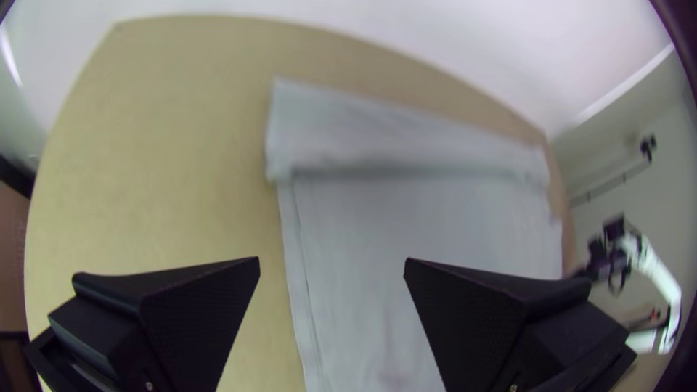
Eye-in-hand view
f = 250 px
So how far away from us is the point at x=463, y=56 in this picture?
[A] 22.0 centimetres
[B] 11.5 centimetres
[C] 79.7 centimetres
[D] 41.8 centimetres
D

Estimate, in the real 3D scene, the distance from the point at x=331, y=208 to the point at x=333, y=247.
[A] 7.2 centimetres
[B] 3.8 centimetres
B

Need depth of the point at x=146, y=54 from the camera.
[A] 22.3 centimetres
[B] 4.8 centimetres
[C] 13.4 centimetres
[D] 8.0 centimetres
A

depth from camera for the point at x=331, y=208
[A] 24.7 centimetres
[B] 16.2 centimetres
A

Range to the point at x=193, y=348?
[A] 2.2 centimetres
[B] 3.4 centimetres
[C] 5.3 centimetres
C

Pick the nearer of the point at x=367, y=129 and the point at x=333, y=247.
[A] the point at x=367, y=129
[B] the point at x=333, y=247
B

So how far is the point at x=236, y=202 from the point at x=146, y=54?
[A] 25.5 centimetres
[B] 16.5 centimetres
A

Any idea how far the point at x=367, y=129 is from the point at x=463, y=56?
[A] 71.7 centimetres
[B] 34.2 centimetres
B

